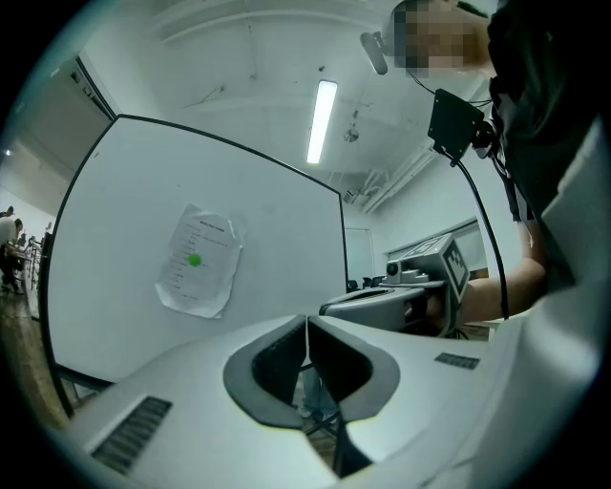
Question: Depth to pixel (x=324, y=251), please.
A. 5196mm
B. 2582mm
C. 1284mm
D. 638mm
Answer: D

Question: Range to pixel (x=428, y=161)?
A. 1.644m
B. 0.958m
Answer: A

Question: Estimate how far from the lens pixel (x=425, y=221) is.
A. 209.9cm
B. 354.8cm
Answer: A

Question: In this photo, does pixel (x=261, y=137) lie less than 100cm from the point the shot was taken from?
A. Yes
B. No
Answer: B

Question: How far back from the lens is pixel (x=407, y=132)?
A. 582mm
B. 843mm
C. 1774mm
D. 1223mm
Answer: C

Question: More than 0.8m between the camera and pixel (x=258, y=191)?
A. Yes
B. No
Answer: B

